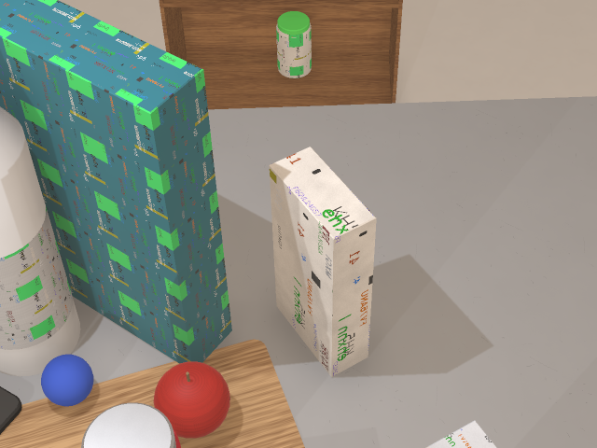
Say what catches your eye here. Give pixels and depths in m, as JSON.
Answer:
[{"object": "box", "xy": [121, 172], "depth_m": 0.735}]

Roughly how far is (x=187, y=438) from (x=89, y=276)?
0.557ft

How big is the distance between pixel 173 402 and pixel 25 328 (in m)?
0.141

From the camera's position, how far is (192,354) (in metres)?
0.867

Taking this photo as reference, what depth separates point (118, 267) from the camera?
84.0 centimetres

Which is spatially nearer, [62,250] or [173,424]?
[173,424]

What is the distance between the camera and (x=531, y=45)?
2.649m

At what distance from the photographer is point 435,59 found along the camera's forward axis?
2.618m

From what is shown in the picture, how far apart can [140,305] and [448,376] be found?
0.880 ft

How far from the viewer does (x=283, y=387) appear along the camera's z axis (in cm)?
87.5

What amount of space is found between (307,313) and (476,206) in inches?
9.42

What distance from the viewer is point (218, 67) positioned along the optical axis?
259.6cm

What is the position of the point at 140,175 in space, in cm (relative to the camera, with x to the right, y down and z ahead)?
(-11.1, -3.4, 72.1)

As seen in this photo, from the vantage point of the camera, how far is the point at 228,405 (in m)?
0.827

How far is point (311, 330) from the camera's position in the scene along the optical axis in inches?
34.48

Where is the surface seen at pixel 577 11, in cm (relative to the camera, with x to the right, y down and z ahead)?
(74.3, -56.5, 273.9)

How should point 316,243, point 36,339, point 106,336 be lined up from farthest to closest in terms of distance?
1. point 106,336
2. point 36,339
3. point 316,243

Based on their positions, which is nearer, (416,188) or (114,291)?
(114,291)
